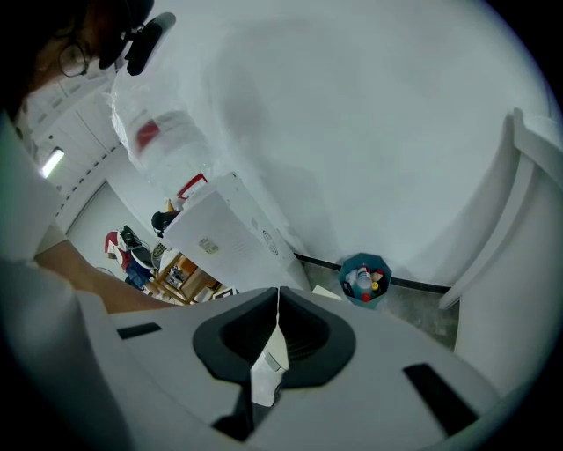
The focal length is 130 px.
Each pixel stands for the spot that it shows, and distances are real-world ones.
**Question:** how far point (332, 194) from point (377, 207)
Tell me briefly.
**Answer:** It comes to 16.0 centimeters.

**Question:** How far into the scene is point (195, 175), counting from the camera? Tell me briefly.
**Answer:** About 36.3 centimeters from the camera.

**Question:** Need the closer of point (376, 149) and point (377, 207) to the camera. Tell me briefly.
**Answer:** Point (376, 149) sits closer.

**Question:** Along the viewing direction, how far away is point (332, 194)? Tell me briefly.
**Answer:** It's about 44.9 centimeters away.

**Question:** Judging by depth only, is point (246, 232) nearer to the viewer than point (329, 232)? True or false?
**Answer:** True

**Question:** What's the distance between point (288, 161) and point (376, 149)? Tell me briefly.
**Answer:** About 28.4 centimeters.

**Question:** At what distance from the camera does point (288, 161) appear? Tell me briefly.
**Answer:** Maybe 45.2 centimeters.

